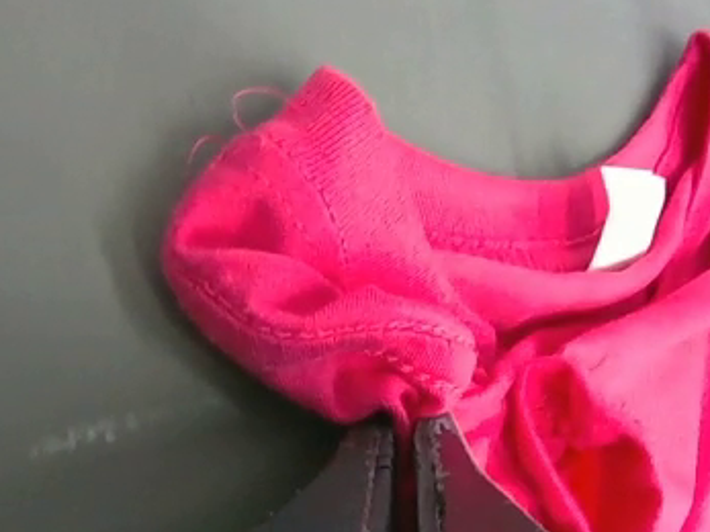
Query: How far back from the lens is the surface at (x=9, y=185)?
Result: I'd estimate 0.109m.
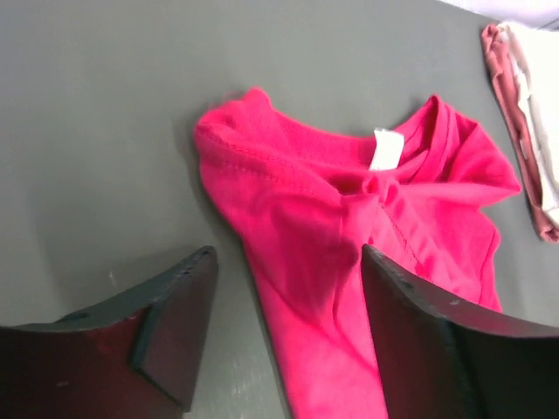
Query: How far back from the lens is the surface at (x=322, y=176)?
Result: I'd estimate 0.185m.
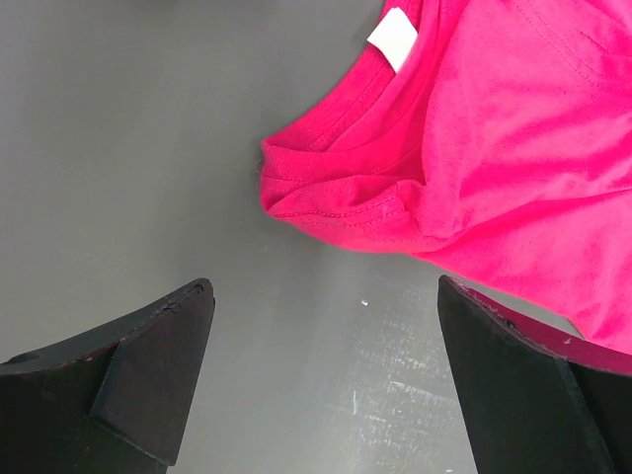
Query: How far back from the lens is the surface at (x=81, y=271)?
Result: I'd estimate 0.214m.
